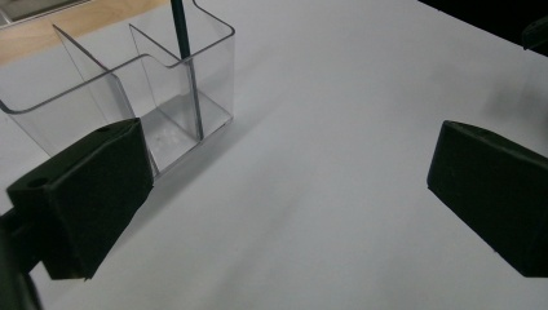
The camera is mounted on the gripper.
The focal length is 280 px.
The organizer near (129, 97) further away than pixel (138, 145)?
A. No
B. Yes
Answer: B
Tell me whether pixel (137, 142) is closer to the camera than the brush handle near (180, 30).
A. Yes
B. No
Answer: A
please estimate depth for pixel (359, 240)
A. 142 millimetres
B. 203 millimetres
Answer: B
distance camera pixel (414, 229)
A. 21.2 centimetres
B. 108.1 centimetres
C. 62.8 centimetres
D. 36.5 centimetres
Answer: A
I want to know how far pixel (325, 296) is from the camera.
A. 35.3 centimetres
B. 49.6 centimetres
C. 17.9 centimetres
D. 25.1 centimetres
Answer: C
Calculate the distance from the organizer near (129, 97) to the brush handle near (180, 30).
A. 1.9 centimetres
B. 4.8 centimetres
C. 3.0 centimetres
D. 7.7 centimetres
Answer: D
